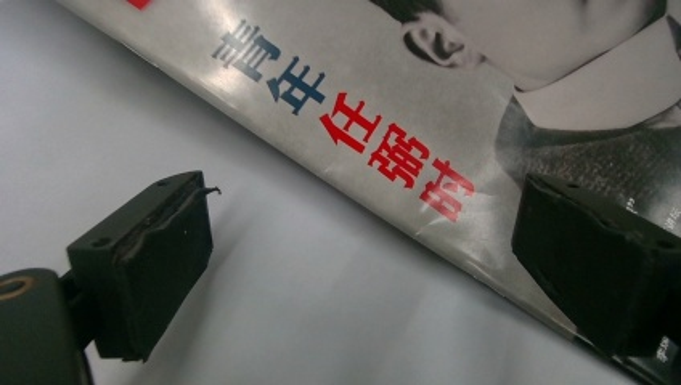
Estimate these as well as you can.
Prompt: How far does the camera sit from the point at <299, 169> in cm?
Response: roughly 12.8 cm

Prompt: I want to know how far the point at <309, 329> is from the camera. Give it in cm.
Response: roughly 10.7 cm

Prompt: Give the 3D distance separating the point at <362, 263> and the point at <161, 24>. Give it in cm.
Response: roughly 10.1 cm

